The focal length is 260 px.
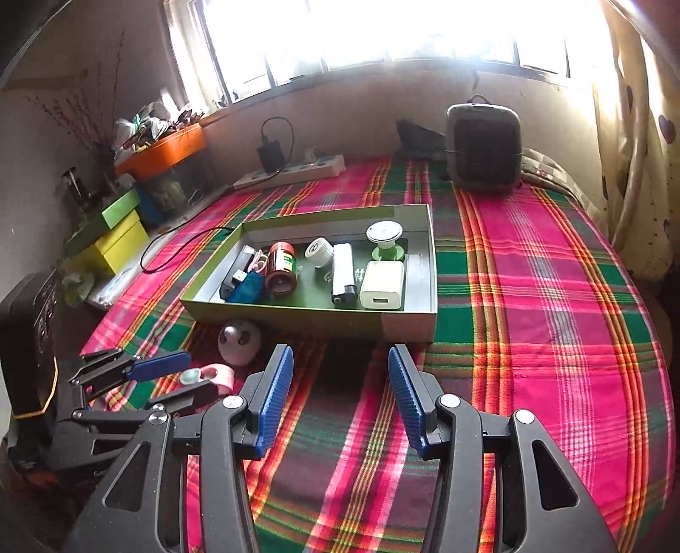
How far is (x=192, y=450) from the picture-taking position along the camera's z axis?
6.3 centimetres

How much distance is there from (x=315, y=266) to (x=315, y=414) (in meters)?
0.15

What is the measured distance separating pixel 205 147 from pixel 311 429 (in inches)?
29.72

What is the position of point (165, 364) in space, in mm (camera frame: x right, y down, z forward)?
(-140, 63, 171)

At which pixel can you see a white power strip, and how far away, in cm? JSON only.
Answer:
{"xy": [293, 170], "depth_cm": 50.6}

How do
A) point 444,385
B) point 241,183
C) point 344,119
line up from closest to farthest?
1. point 444,385
2. point 344,119
3. point 241,183

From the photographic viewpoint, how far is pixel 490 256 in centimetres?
23.3

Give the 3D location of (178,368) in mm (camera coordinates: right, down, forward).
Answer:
(-134, 69, 181)

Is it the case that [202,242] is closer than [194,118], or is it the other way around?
[202,242]

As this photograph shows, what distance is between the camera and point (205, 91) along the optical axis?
0.55 m

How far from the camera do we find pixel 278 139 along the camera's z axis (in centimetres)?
56.4

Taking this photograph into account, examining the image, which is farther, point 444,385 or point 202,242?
point 202,242

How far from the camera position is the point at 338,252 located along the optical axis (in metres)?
0.27

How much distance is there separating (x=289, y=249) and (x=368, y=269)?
92 mm

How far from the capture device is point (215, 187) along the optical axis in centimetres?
68.7

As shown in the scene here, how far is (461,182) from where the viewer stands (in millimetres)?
343

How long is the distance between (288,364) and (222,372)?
10.5cm

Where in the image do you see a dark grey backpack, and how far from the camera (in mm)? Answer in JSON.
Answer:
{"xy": [483, 147], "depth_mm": 290}

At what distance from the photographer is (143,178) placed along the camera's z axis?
502 mm
